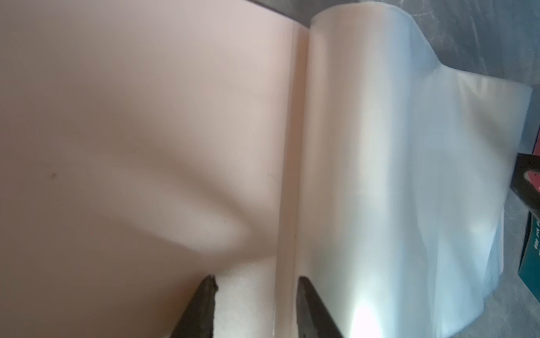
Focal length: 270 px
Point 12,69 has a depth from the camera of 6.4 cm.
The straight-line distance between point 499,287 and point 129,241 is 33.1 cm.
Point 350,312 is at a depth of 11.0 cm.
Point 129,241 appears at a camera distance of 8.4 cm.
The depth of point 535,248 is 32.6 cm.
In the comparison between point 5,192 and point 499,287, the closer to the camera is point 5,192.
